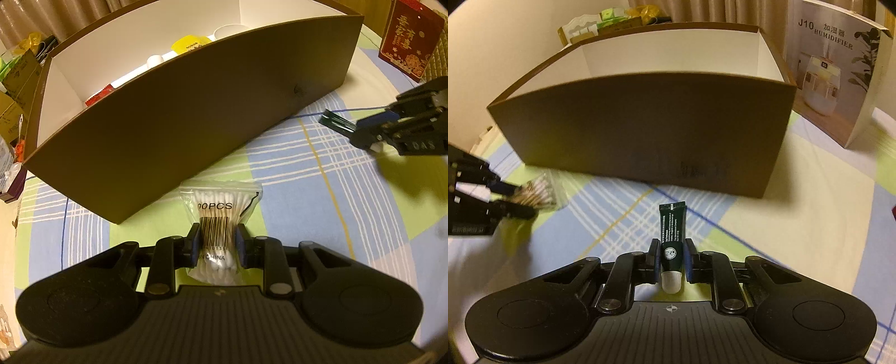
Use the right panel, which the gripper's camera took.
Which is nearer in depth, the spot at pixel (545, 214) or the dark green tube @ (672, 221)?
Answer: The dark green tube @ (672, 221).
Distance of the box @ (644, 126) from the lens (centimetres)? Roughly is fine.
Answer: I'd estimate 16 centimetres.
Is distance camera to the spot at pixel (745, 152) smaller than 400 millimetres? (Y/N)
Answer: Y
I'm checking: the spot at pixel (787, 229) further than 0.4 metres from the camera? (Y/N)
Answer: N
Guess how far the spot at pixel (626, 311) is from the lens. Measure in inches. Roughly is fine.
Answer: 2 inches from the camera.
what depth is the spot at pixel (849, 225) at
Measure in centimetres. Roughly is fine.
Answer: Looks like 15 centimetres.
